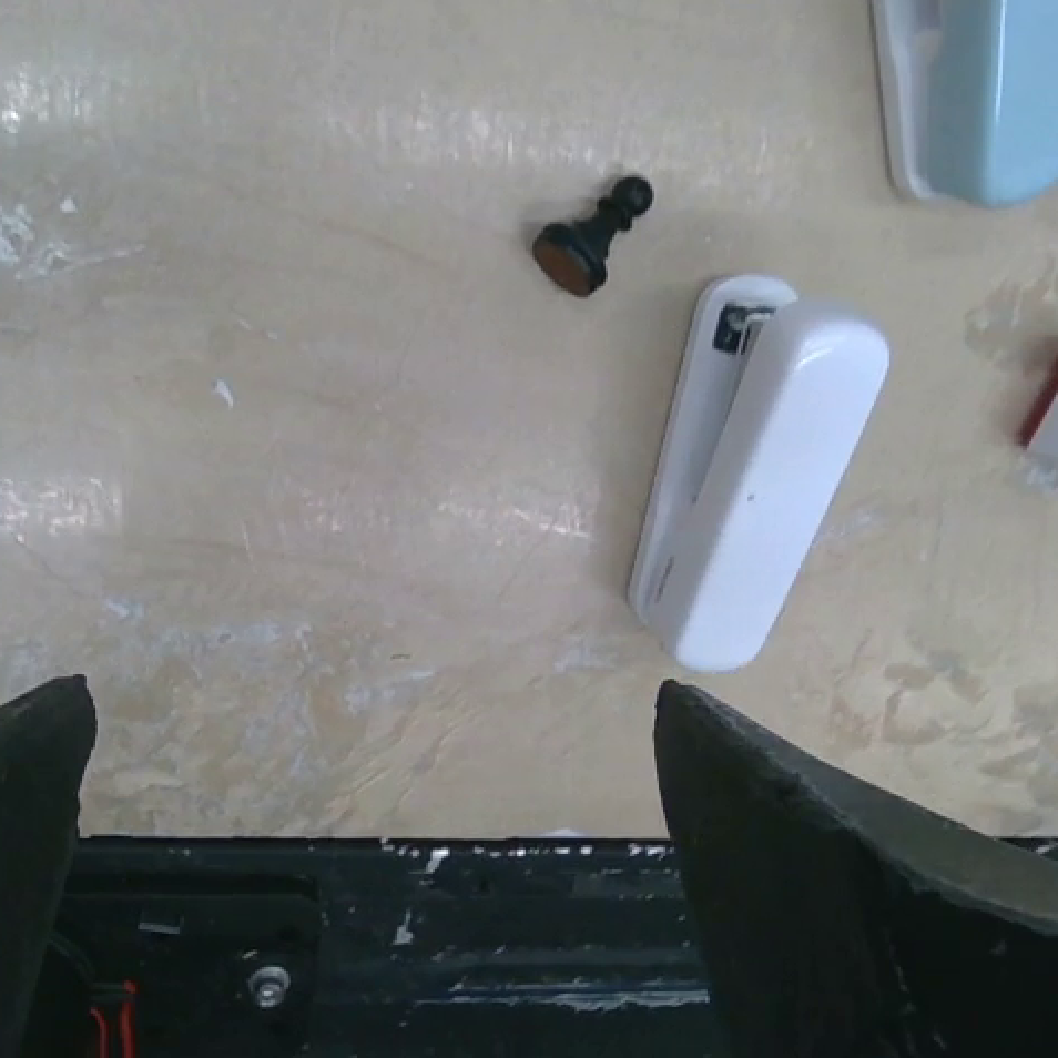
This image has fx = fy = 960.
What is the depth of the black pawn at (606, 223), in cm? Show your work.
Real size ≈ 3.5 cm
Opposite edges: (551, 278), (647, 183)
Apparent size = √((647 - 551)² + (278 - 183)²) = 135 px
Distance = focal length × real size / apparent size = 960 × 3.5 / 135 = 24.9 cm
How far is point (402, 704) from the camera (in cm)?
29.7
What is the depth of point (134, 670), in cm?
27.8
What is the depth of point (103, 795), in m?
0.291
